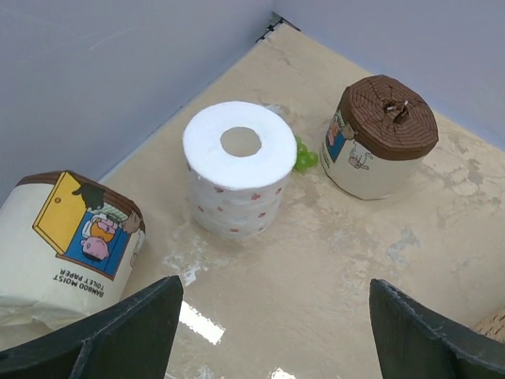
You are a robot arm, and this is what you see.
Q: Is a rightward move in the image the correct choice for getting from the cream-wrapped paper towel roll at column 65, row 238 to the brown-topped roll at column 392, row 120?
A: Yes
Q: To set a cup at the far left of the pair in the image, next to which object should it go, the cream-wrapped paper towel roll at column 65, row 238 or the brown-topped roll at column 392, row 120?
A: The cream-wrapped paper towel roll
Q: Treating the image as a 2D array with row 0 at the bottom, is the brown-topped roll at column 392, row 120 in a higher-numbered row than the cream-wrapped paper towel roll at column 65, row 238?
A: Yes
